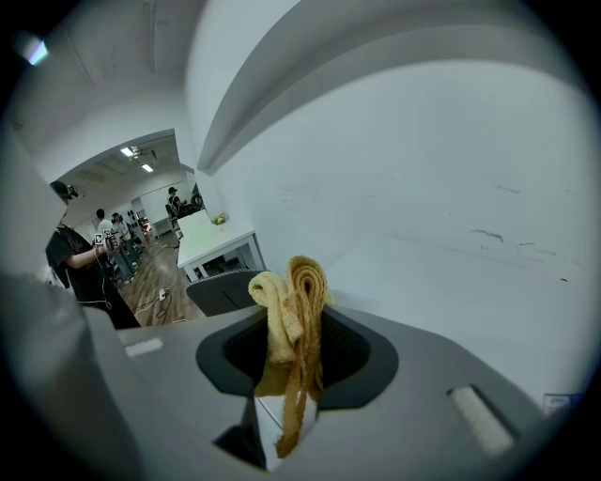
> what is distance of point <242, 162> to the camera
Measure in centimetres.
82.6 centimetres.
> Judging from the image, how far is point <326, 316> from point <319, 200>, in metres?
0.445 metres.
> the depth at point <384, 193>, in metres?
0.316 metres.
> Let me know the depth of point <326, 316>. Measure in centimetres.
8.4 centimetres.
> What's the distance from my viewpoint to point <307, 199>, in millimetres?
528 millimetres.
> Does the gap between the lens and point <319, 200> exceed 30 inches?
No.
